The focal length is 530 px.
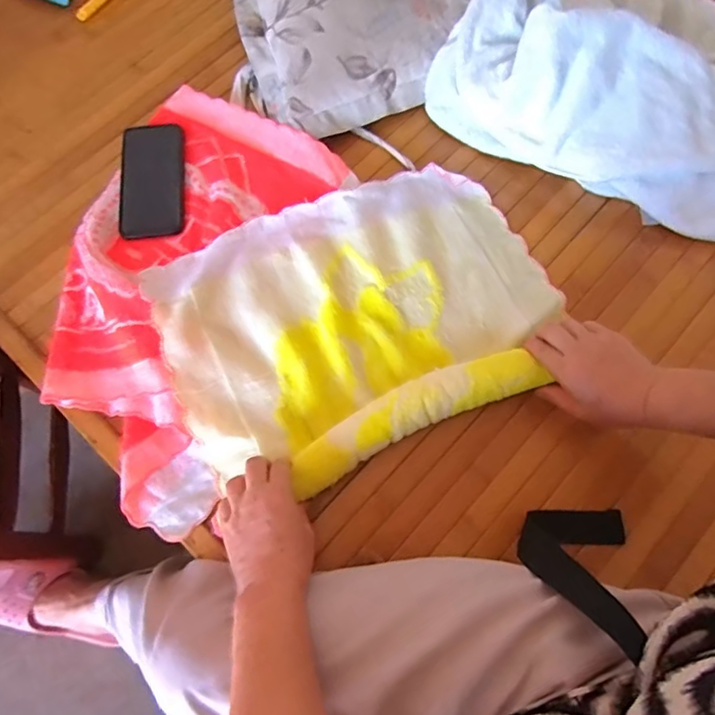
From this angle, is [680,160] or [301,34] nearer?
[680,160]

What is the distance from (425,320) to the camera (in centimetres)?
58.5

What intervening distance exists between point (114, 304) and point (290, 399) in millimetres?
219

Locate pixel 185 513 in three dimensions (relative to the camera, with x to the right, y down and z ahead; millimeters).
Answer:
(-170, 155, 524)

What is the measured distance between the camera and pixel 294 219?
62.1 centimetres

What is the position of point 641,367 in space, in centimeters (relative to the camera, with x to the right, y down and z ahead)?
(25.9, 1.0, 48.2)

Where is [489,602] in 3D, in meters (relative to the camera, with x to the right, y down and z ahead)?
(0.099, 0.184, 0.398)

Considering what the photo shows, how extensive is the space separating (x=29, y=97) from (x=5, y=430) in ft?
1.477

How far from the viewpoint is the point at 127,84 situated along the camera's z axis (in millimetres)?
727

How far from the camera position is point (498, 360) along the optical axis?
1.731ft

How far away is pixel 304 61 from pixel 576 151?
338mm

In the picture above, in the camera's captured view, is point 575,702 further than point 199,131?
No

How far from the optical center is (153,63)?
0.740 m

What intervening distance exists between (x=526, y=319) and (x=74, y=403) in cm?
49.5

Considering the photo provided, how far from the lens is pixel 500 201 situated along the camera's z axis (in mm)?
677

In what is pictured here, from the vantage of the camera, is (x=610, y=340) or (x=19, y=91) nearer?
(x=610, y=340)

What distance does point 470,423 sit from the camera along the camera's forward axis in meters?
0.551

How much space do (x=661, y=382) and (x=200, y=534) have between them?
17.81 inches

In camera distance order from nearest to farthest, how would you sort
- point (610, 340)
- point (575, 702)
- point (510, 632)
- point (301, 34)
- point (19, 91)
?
point (575, 702), point (510, 632), point (610, 340), point (301, 34), point (19, 91)

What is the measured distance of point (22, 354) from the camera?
59.1 centimetres

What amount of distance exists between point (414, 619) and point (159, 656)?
203mm

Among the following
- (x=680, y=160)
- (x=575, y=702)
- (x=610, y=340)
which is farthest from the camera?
(x=680, y=160)

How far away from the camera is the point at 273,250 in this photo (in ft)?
1.976
